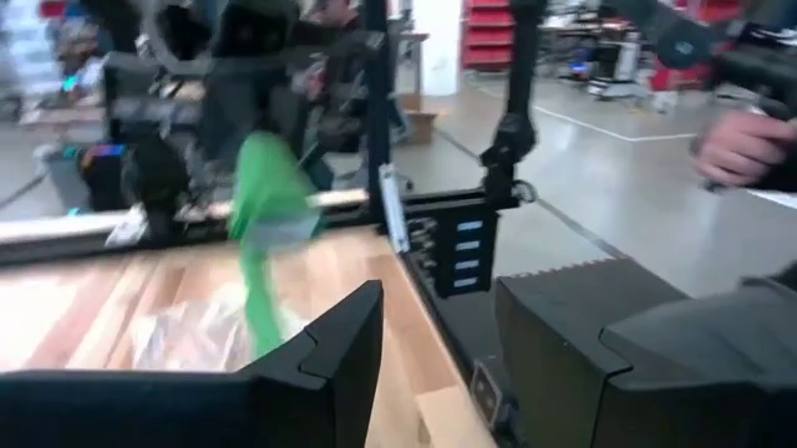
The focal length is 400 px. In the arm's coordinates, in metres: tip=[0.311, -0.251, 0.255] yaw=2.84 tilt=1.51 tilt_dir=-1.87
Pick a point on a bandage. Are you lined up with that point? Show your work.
Bandage: at (267, 204)
Going straight down, the gripper lands: below the image
Gap right in the image ≈ -0.076 m
Gap up in the image ≈ 0.093 m
Image right, in the arm's axes = (cos(yaw), sin(yaw)) = (cos(2.84), sin(2.84)) = (-0.955, 0.297)
Image up, in the arm's axes = (-sin(yaw), cos(yaw)) = (-0.297, -0.955)
Move = gap right × image right + gap up × image up = -0.076 × (-0.955, 0.297) + 0.093 × (-0.297, -0.955) = (0.045, -0.111) m
Goal = tip + move = (0.311, -0.251) + (0.045, -0.111) = (0.356, -0.362) m
Length of the move = √(0.045² + (-0.111)²) = 0.120 m
Lined up (within 0.02 m)? 0.120 ≥ 0.02, so no
